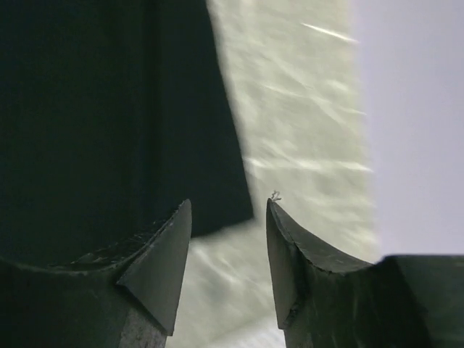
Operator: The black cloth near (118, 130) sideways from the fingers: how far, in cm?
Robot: left: 9.6
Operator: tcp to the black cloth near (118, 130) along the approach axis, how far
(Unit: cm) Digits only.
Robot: 9.9
